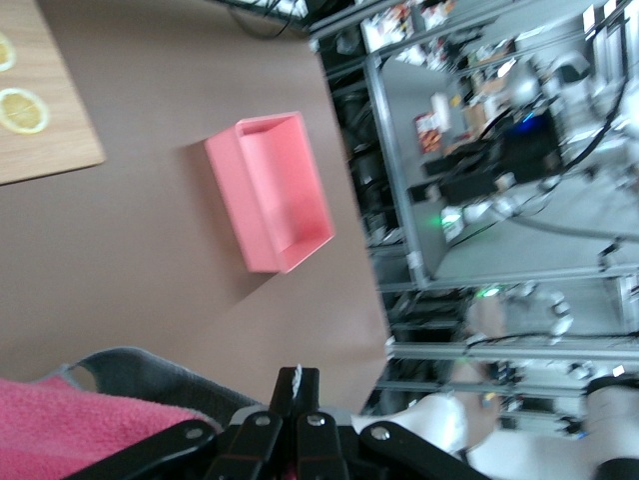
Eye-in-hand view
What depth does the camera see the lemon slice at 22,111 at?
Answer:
Roughly 0.512 meters.
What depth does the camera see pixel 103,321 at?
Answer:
Roughly 0.587 meters.
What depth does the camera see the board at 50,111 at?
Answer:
Roughly 0.545 meters.
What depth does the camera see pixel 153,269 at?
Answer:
Roughly 0.672 meters.
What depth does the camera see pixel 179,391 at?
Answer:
Roughly 0.219 meters.
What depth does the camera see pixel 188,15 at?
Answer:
Roughly 0.828 meters.
